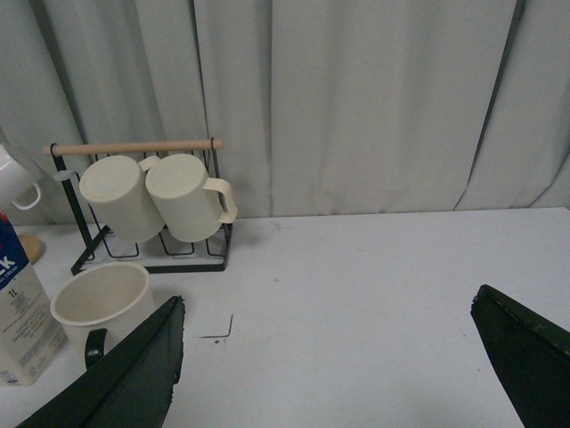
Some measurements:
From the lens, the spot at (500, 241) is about 56.9 centimeters away.
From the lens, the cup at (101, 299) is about 40.5 centimeters away.
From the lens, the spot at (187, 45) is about 46.2 centimeters away.
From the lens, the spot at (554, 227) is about 59.7 centimeters away.
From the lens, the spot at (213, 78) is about 48.6 centimeters away.
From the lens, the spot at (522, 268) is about 51.0 centimeters away.
